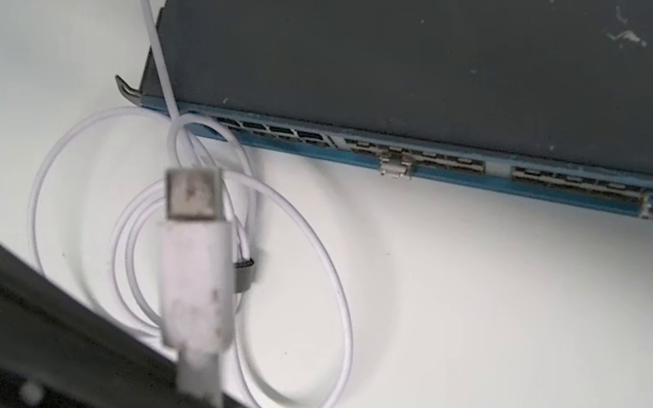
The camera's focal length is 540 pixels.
Question: From where this photo was taken, how far away is the spot at pixel (555, 52) in cm? Digits only.
Answer: 20.7

Question: Estimate depth: the spot at pixel (610, 274). I need it in cm. Digits only.
Answer: 22.8

Question: Find the depth of the spot at pixel (262, 338). I need it in cm. Digits only.
Answer: 25.9

Question: depth of the spot at pixel (482, 112)
I need it in cm. Digits only.
Answer: 21.0

Question: I'd like to know which is nearer the camera: the spot at pixel (537, 115) or the spot at pixel (222, 270).
Answer: spot at pixel (222, 270)

Question: Estimate how far from the lens the spot at pixel (287, 77) is. I need it in cm. Digits only.
Answer: 23.4

